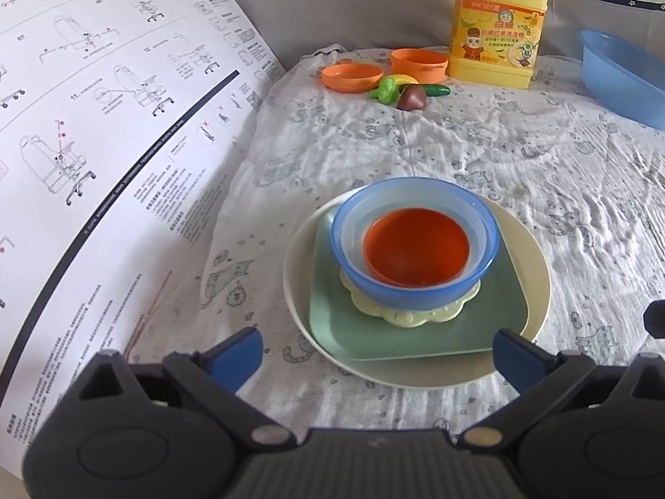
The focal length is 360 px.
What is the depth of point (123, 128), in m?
0.29
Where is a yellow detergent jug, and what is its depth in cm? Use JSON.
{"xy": [498, 24], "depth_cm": 46.5}
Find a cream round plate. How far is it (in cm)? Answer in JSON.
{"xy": [537, 280], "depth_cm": 23.4}
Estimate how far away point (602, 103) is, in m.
0.54
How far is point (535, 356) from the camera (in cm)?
10.4
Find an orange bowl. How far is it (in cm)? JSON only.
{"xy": [416, 246], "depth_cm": 22.9}
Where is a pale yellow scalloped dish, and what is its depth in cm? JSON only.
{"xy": [411, 315], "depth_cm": 21.9}
